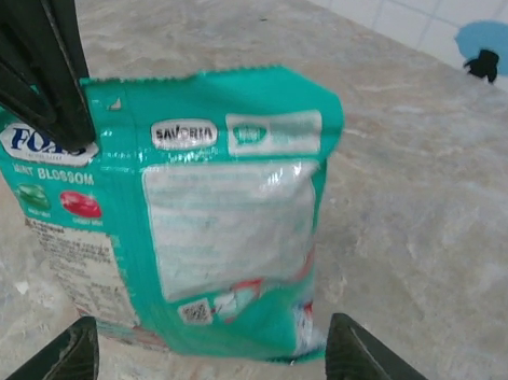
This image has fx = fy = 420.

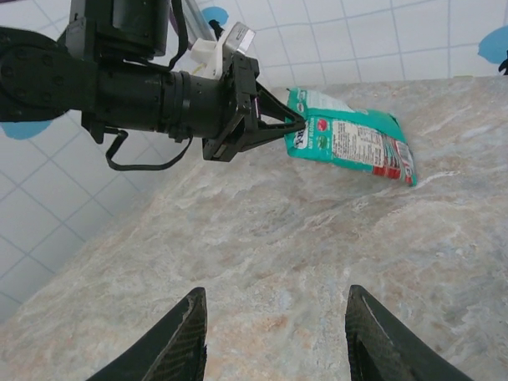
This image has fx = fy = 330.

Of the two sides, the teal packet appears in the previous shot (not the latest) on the left.
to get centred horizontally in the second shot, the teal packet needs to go left.
